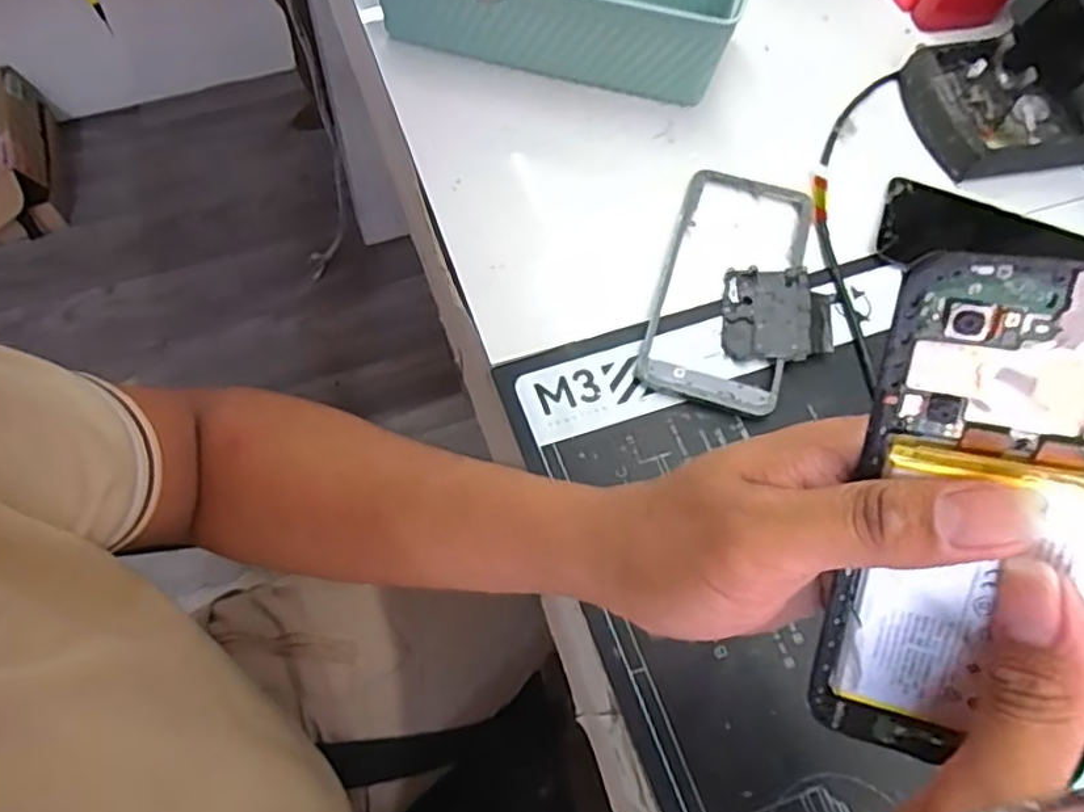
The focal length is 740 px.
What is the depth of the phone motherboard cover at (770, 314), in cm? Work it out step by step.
Edge pixels: (721, 314), (830, 314)
Real size ≈ 6.3 cm
Apparent size = 830 - 721 = 109 px
Distance from the camera = focal length × real size / apparent size = 740 × 6.3 / 109 = 42.8 cm
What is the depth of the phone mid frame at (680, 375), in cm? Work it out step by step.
Edge pixels: (758, 181), (703, 402)
Real size ≈ 13.5 cm
Apparent size = √((758 - 703)² + (402 - 181)²) = 228 px
Distance from the camera = focal length × real size / apparent size = 740 × 13.5 / 228 = 43.8 cm
